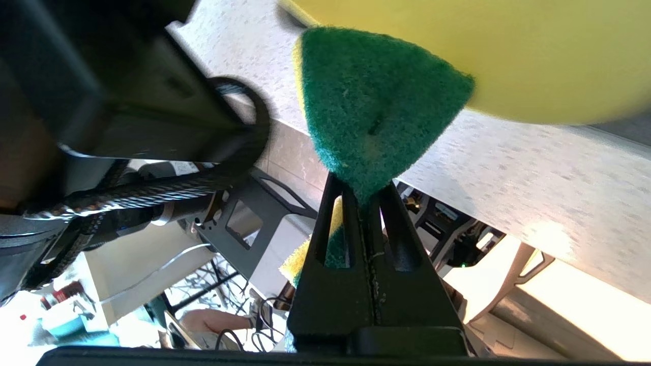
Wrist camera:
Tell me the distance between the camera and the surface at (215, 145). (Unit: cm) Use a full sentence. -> In camera coordinates, the surface at (215, 145) has a depth of 9.4 centimeters.
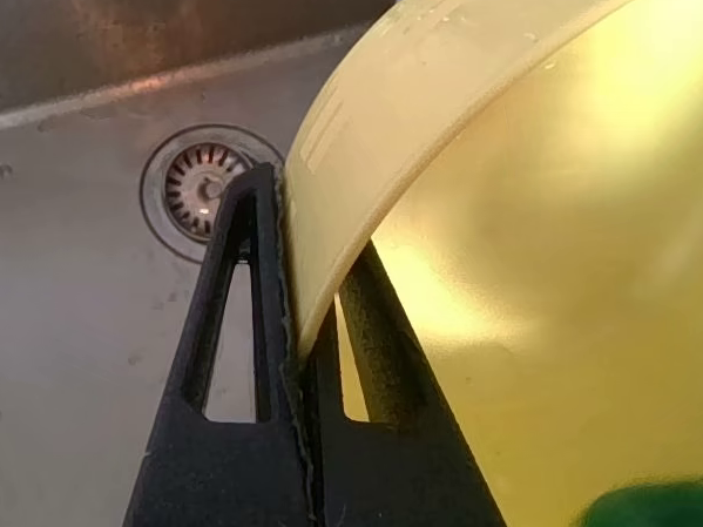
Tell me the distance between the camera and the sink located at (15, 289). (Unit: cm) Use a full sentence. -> In camera coordinates, the sink located at (15, 289) has a depth of 49.3 centimeters.
